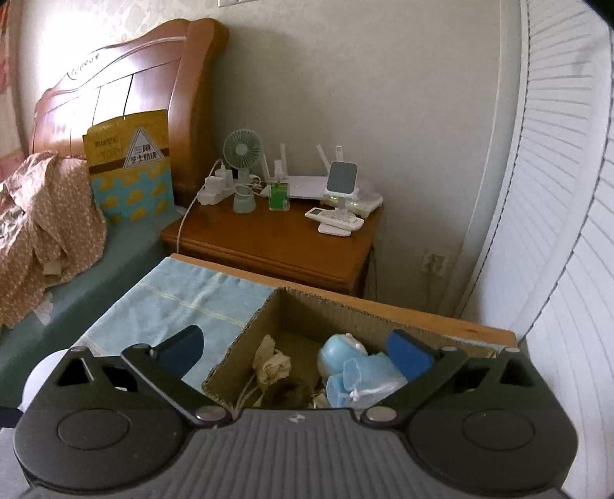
extra camera distance point (347, 318) compared to point (209, 459): 0.234 m
line length point (261, 198) to point (85, 147): 0.538 m
straight-line distance point (257, 158) to point (509, 119): 0.679 m
camera-to-point (85, 147) distance: 0.572 m
nearer item, point (261, 198) vs point (257, 158): Point (257, 158)
camera range to point (390, 141): 0.756 m
point (390, 141) / point (209, 459) distance: 0.833 m
